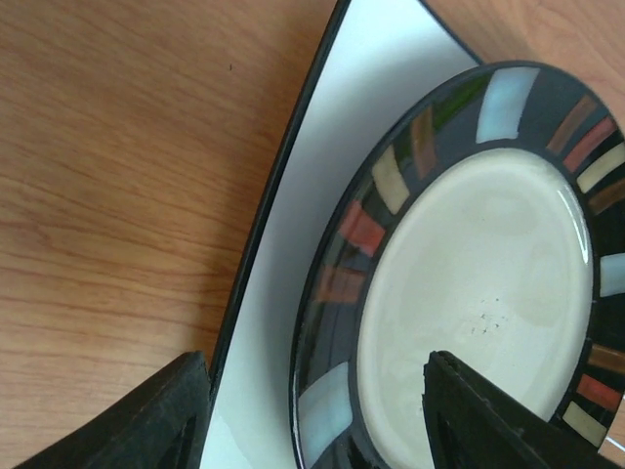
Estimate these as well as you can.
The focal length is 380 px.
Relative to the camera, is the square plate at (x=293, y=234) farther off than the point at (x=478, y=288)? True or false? false
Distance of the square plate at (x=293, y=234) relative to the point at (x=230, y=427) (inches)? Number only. 2.7
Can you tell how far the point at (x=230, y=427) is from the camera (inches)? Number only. 5.1
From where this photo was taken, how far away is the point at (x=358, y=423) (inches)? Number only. 5.7
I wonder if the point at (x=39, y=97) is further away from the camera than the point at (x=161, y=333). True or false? false
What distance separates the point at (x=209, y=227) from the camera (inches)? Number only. 5.2
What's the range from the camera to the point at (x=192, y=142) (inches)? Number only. 4.9
